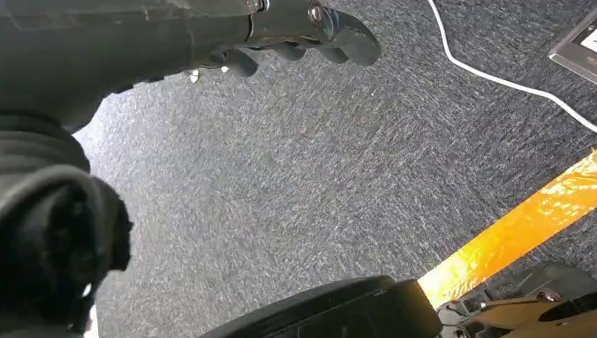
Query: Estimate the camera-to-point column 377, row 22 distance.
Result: ~64.9 centimetres
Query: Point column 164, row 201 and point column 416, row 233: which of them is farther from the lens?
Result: point column 164, row 201
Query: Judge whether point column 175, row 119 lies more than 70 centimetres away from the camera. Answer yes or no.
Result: yes
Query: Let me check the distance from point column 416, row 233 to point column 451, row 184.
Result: ~10.1 centimetres
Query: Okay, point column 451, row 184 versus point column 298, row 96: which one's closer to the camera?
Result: point column 451, row 184
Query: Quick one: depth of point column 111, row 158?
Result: ~157.1 centimetres
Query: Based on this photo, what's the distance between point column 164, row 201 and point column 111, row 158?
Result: ~64.5 centimetres
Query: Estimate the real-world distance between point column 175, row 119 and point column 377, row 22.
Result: ~82.7 centimetres
